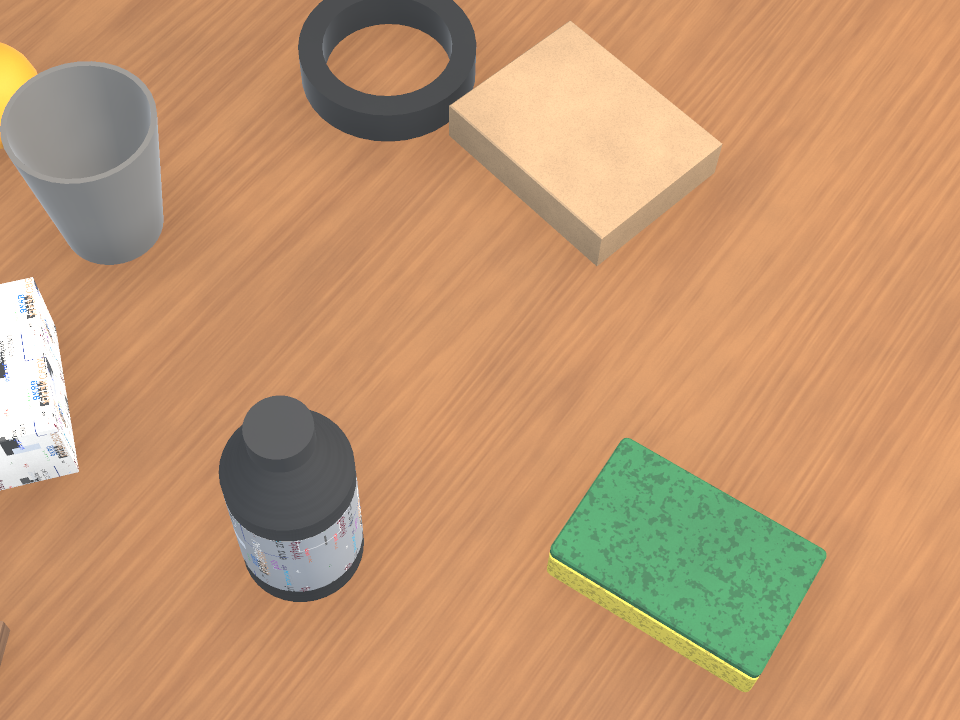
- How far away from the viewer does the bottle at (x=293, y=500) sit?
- 62 cm
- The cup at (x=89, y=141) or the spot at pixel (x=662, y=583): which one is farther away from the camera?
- the cup at (x=89, y=141)
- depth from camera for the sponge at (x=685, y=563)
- 69 cm
